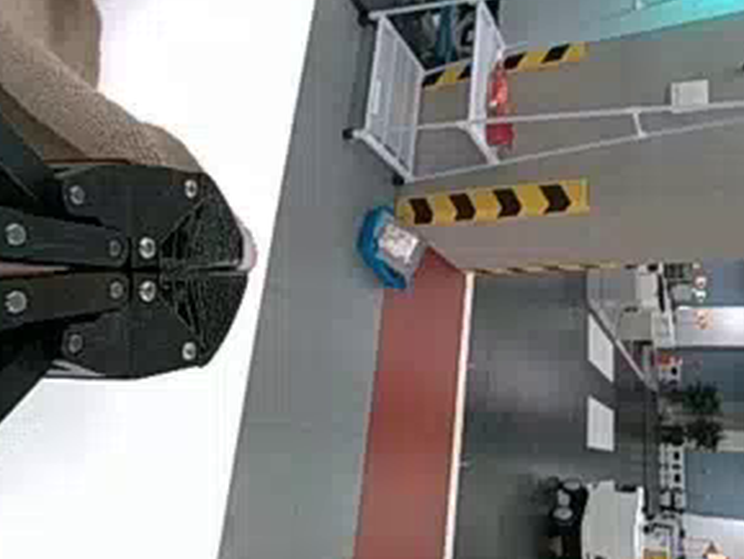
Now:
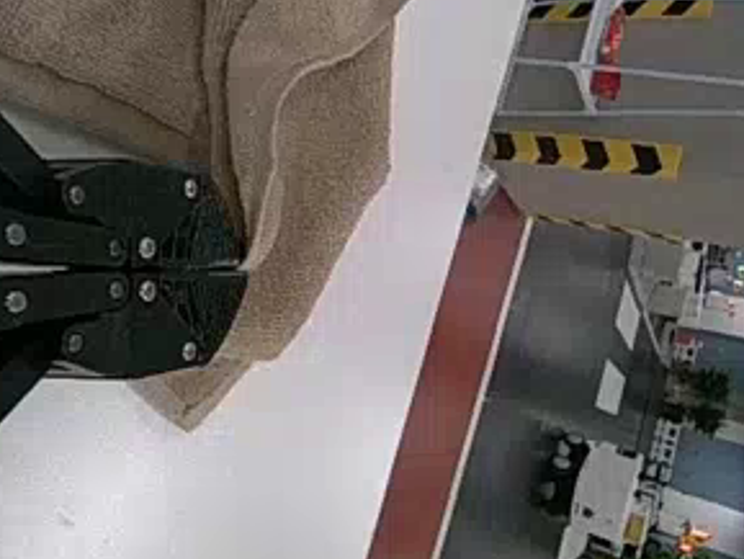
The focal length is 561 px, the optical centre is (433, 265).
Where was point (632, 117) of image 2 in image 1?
[532, 160]
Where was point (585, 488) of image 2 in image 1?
[591, 535]
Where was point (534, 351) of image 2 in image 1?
[505, 405]
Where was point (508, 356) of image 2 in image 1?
[477, 416]
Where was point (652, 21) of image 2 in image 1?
[534, 71]
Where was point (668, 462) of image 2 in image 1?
[679, 487]
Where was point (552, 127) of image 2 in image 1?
[461, 184]
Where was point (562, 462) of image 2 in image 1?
[563, 513]
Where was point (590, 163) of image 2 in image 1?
[505, 211]
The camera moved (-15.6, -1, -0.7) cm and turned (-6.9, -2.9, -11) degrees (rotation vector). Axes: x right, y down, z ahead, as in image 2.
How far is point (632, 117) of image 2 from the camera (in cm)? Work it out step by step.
In image 1: (532, 160)
Lens distortion: small
Without the rotation = (532, 160) rotated by (6.9, 2.9, 11) degrees = (590, 112)
Parallax in x = 590 - 632 = -42 px
Pixels from centre = 590 - 433 = 157 px
Depth = (focal length × move right - pixels from centre × move ahead) / parallax = (561 × (-15.6) - 157 × (-0.7)) / (-42) = (-8751.6 - (-109.9)) / (-42) = -8641.7 / (-42) = 205.8 cm
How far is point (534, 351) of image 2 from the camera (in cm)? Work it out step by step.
In image 1: (505, 405)
Lens distortion: small
Without the rotation = (505, 405) rotated by (6.9, 2.9, 11) degrees = (511, 350)
Parallax in x = 511 - 534 = -23 px
Pixels from centre = 511 - 433 = 78 px
Depth = (focal length × move right - pixels from centre × move ahead) / parallax = (561 × (-15.6) - 78 × (-0.7)) / (-23) = (-8751.6 - (-54.6)) / (-23) = -8697 / (-23) = 378.1 cm
